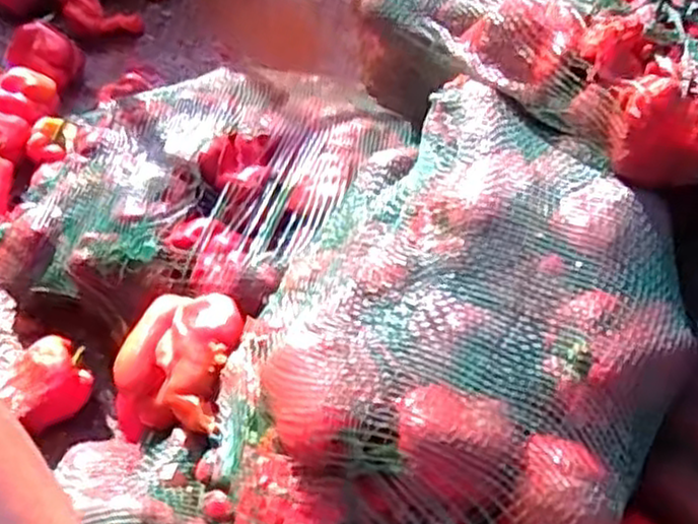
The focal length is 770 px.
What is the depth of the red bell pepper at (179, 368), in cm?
75.1
